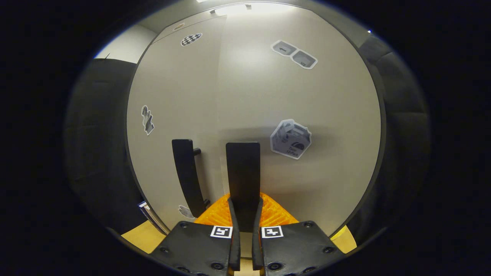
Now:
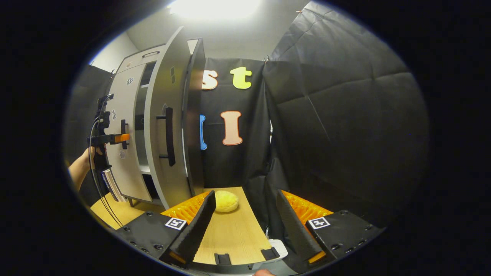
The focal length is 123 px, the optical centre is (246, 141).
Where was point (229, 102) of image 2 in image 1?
out of view
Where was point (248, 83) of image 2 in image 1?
out of view
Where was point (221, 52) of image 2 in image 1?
out of view
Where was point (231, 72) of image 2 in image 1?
out of view
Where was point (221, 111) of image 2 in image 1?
out of view
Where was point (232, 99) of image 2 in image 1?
out of view
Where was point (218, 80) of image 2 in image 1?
out of view
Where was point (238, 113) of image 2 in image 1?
out of view
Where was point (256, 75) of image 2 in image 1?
out of view
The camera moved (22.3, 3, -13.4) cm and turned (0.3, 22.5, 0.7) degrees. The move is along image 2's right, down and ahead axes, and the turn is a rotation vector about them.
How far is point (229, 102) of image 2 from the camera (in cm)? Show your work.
Match in image 1: out of view, so can't triangulate
Depth by eye ≈ 19.4 cm
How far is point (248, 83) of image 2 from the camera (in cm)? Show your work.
Match in image 1: out of view, so can't triangulate
Depth by eye ≈ 19.4 cm
